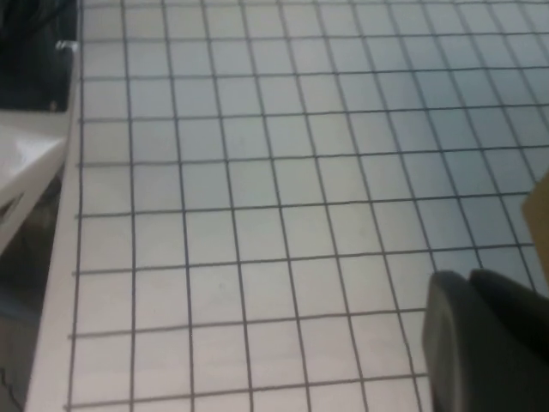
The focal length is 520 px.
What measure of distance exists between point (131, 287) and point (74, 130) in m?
0.155

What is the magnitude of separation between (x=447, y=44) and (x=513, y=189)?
18.0 centimetres

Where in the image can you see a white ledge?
(30, 164)

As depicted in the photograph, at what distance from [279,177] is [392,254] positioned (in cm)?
11.7

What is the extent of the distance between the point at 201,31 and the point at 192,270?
25.7cm

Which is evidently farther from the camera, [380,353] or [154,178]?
[154,178]

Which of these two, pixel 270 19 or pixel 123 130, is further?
pixel 270 19

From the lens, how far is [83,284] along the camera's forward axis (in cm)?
38.8

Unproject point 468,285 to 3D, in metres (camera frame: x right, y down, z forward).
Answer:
(0.039, 0.014, 0.103)

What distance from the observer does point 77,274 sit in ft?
1.283

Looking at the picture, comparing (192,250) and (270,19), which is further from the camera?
(270,19)

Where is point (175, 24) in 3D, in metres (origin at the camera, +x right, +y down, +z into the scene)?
(-0.093, -0.188, 0.523)

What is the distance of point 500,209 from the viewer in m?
0.469

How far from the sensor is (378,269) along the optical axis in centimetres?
42.5

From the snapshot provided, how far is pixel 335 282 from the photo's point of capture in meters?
0.414

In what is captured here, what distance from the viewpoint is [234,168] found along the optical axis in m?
0.452

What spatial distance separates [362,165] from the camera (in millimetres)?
471

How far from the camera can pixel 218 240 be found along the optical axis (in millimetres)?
417
